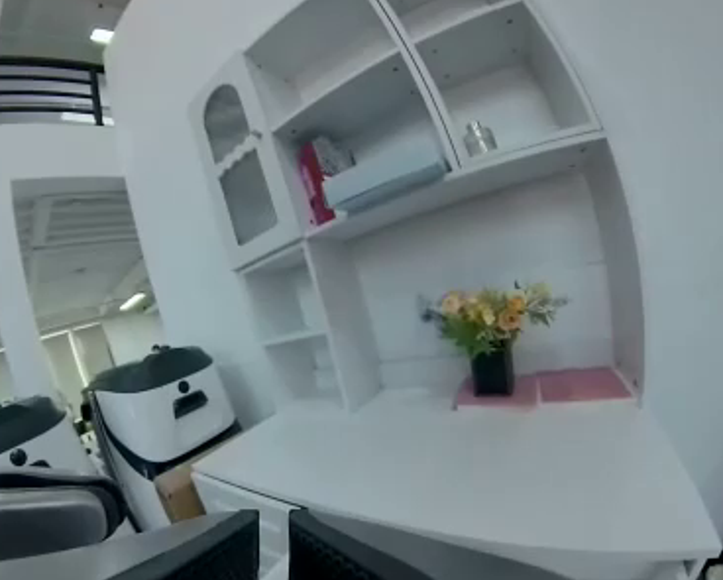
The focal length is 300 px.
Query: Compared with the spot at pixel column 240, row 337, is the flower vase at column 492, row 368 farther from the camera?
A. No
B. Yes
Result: A.
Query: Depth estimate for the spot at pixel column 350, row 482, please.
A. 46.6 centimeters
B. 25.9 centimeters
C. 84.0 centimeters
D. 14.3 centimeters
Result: A.
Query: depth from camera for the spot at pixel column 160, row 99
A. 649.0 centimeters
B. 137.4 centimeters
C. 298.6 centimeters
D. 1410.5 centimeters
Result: B.
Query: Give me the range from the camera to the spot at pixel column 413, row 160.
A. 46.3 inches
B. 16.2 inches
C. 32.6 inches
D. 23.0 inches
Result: D.
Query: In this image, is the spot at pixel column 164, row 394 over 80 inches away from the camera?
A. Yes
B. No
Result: B.
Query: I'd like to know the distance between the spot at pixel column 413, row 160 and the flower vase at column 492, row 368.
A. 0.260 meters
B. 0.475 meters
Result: B.
